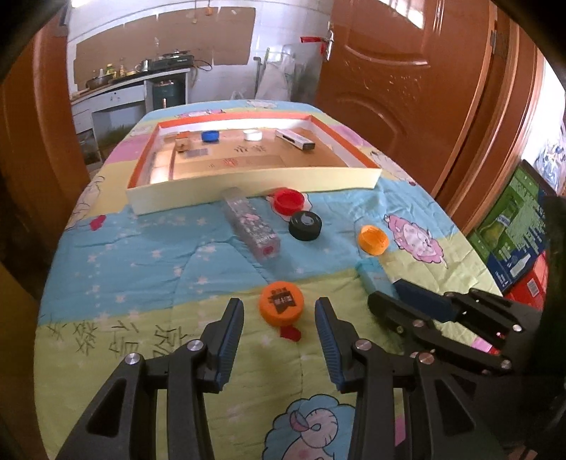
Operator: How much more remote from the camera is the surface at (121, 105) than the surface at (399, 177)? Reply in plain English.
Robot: My estimate is 838 mm.
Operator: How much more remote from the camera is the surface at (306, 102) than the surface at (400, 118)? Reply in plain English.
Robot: My estimate is 845 mm.
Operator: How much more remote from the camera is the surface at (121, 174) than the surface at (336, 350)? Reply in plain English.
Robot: My estimate is 152 mm.
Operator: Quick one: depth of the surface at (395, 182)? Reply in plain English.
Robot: Somewhere near 307 mm.
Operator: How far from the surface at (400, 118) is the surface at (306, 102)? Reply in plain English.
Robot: Straight line: 1106 mm.
